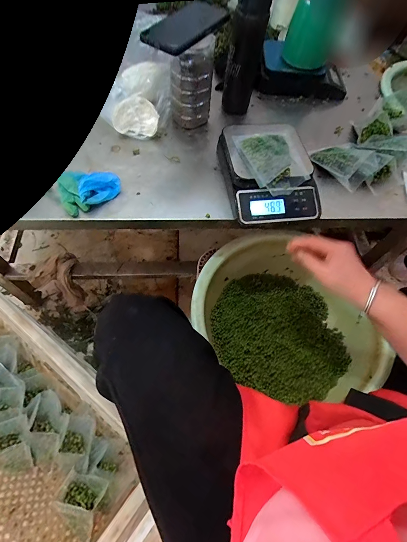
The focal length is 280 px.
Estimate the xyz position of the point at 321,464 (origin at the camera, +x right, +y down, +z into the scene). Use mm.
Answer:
(93, 153, 224)

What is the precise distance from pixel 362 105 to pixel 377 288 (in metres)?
0.56

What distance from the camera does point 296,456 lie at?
0.25 metres

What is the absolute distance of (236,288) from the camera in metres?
0.67

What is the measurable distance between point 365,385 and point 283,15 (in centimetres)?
101.3

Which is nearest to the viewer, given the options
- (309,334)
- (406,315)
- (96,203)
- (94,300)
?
(406,315)

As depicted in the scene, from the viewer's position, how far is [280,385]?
1.820 feet

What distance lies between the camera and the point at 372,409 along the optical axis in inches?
16.27

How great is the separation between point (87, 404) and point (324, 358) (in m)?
0.47

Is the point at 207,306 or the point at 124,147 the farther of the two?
the point at 207,306

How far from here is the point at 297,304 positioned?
2.210 ft

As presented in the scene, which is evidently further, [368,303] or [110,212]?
[110,212]

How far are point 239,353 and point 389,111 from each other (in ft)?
2.03

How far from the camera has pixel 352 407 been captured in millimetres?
426

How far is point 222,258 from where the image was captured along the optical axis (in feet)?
1.95

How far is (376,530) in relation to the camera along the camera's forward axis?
0.498 feet

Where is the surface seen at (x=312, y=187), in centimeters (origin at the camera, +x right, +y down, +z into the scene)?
(19.1, -14.6, 49.8)

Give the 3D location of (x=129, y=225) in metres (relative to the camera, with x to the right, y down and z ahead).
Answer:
(-0.131, -0.082, 0.503)

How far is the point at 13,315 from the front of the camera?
515 mm

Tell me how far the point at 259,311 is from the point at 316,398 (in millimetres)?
202

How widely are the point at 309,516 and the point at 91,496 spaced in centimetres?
39.7

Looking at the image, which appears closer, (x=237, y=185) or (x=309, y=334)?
(x=237, y=185)

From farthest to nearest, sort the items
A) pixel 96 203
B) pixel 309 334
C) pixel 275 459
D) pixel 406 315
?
1. pixel 309 334
2. pixel 96 203
3. pixel 406 315
4. pixel 275 459
